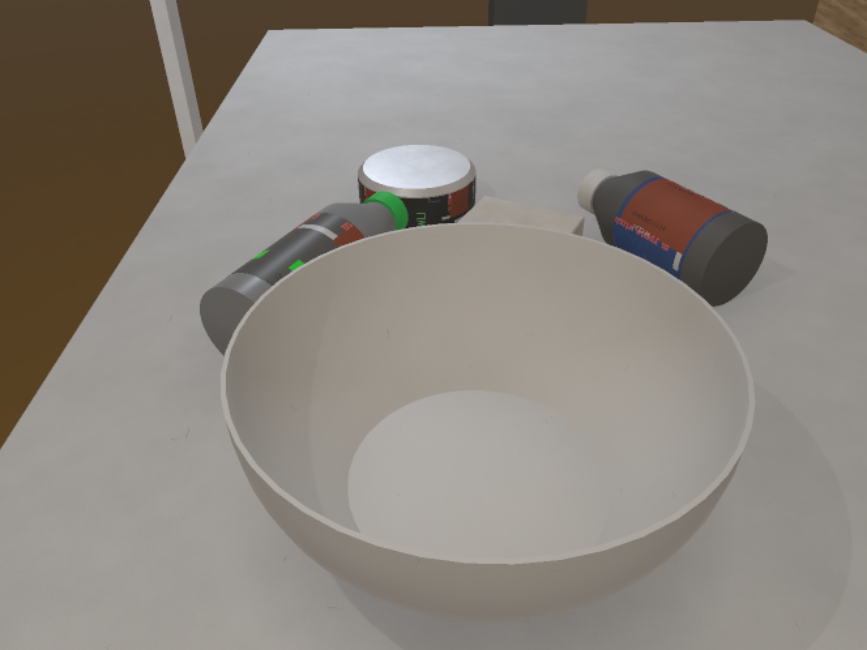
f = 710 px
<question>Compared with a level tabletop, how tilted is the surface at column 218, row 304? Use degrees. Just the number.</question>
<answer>90</answer>
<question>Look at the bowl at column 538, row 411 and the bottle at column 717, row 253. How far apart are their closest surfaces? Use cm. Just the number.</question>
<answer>9.3</answer>
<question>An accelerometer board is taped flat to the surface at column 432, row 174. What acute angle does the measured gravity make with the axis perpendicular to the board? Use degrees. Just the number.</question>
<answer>0</answer>
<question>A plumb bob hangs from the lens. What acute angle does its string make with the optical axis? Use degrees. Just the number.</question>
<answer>54</answer>
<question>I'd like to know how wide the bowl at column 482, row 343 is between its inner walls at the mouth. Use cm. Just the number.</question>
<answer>18.7</answer>
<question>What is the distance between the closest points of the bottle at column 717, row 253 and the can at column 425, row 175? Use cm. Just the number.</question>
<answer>7.3</answer>
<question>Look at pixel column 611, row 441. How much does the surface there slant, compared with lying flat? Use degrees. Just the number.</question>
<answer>40</answer>
